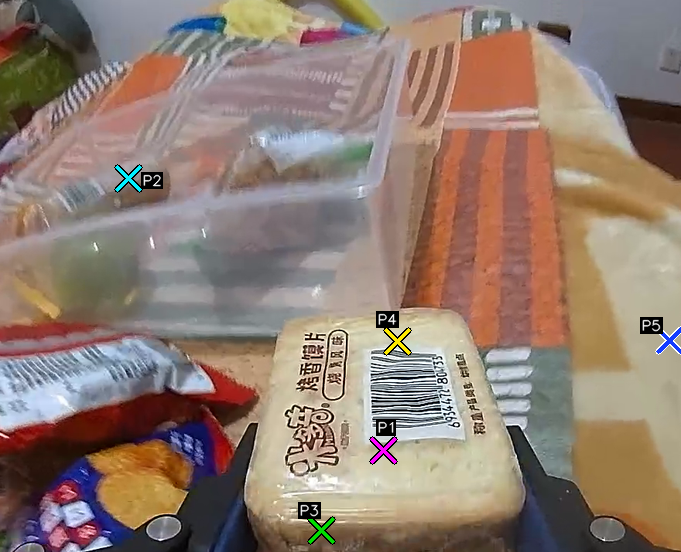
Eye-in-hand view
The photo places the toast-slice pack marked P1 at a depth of 9.2 cm.
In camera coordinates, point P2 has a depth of 28.1 cm.
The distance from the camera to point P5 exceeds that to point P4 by 2.4 cm.
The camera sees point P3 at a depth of 8.2 cm.
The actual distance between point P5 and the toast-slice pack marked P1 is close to 13.0 cm.
